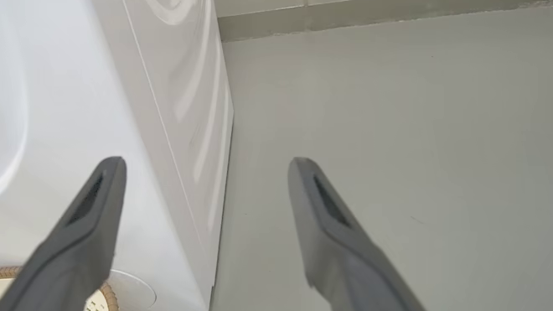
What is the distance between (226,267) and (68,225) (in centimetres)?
54.5

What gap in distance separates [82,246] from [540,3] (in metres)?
1.268

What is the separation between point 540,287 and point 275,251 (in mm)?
322

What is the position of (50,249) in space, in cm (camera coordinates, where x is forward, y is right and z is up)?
(7.3, -4.3, -1.8)

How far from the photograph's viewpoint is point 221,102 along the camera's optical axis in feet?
2.349

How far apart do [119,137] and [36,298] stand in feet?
0.895

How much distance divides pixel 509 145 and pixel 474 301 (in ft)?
1.010

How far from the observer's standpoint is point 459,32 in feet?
3.402

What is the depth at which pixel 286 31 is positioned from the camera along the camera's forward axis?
44.59 inches

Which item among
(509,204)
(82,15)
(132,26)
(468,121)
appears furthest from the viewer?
(468,121)

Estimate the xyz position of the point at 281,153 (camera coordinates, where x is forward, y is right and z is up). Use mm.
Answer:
(776, 5, 3)

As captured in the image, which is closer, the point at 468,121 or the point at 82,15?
the point at 82,15

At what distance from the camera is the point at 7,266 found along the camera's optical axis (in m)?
0.449

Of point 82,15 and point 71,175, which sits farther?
point 71,175

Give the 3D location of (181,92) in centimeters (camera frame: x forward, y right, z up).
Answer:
(44.6, -10.6, 7.0)

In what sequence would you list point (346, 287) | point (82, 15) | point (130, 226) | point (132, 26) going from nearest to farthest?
point (346, 287), point (82, 15), point (132, 26), point (130, 226)

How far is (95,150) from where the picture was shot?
1.072 ft

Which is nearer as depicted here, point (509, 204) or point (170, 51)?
point (170, 51)

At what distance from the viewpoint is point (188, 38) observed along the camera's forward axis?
50.5cm

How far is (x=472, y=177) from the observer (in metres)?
0.700

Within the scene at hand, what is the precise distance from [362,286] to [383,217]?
0.602m

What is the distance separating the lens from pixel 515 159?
719 mm

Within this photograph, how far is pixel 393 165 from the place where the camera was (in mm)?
735
